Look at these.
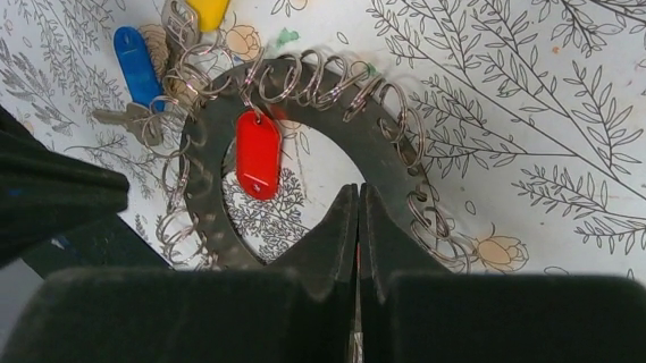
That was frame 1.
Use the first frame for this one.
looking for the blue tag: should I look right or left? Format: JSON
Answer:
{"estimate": "left"}
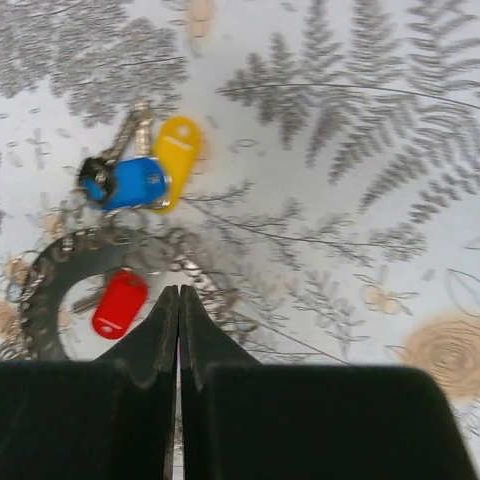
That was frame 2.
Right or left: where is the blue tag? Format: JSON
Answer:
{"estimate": "left"}
